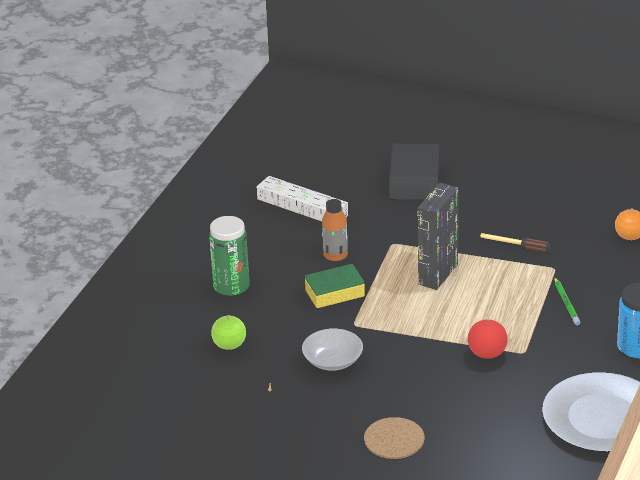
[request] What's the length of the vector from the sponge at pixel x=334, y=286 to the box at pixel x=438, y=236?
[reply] 0.22 m.
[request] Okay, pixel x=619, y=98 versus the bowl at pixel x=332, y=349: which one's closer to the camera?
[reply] The bowl at pixel x=332, y=349.
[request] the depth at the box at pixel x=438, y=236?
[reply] 3.86 m.
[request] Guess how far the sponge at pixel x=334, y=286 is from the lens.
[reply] 3.89 m.
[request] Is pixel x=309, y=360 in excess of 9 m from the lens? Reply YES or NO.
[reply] NO.
